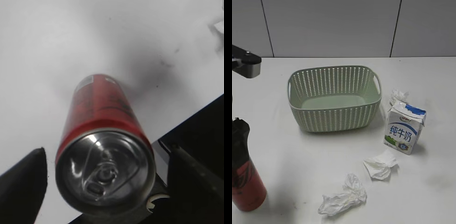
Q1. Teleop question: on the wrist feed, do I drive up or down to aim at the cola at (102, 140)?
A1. Up

